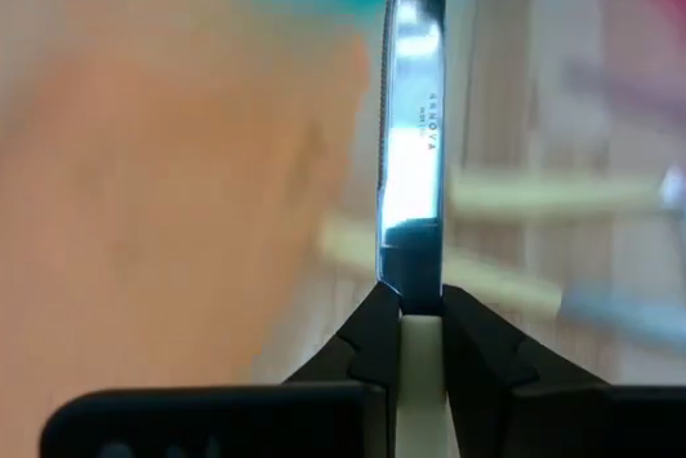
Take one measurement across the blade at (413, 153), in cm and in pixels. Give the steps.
Physical size ≈ 1.5 cm
Edge pixels: (380, 153), (442, 154)
Apparent size = √((442 - 380)² + (154 - 153)²) = 62 px
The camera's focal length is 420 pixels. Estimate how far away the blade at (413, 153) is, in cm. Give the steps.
Distance = focal length · physical size / apparent size = 420 · 1.5 / 62 = 10.2 cm
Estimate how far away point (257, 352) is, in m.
0.177
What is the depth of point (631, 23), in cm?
26.1
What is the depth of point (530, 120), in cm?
22.9
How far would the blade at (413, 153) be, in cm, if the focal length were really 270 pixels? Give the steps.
Distance = focal length · physical size / apparent size = 270 · 1.5 / 62 = 6.5 cm
